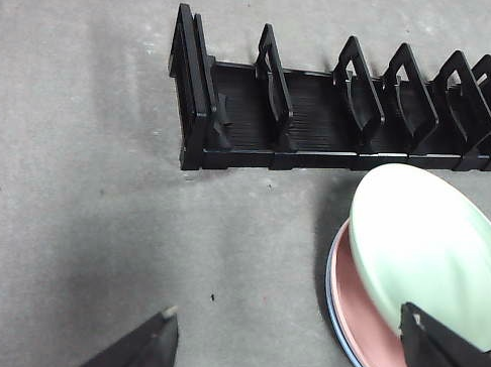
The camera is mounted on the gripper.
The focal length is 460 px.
Q: Which side should the gripper move toward to decrease its distance from the pink plate at pixel (359, 315)?
A: right
Q: Is the green plate at pixel (429, 250) down or up from the pink plate at pixel (359, 315), going by the image?
A: up
Q: State which way the green plate at pixel (429, 250) must move sideways for it to be horizontally centred in the photo.
A: left
